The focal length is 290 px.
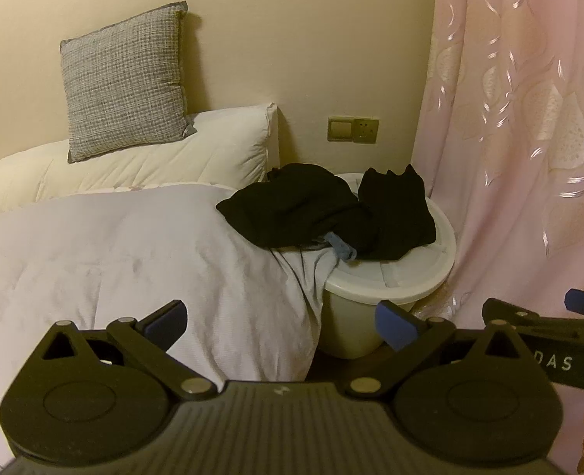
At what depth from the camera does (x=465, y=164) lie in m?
0.64

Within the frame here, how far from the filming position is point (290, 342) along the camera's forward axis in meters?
0.56

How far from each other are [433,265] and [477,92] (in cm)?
44.7

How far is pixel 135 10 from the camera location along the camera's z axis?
1.742 feet

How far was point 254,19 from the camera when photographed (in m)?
0.62

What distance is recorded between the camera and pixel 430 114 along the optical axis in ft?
2.38

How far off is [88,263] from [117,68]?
19.66 inches

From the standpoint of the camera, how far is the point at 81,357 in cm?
5.9

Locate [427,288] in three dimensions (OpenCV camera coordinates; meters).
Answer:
(0.324, 0.122, 0.627)

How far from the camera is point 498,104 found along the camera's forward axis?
43.2 cm

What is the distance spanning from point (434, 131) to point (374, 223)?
1.170 feet

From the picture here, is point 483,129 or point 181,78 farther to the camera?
point 181,78

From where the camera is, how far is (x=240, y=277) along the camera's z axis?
565 millimetres

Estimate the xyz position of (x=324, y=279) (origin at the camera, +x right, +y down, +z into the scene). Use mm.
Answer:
(73, 94, 650)

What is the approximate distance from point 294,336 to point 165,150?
1.891 ft

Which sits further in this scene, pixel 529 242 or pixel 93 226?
pixel 93 226

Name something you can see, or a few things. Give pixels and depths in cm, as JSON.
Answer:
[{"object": "pink curtain", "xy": [519, 141], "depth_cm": 43.4}, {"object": "bed", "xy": [113, 249], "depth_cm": 57.9}]
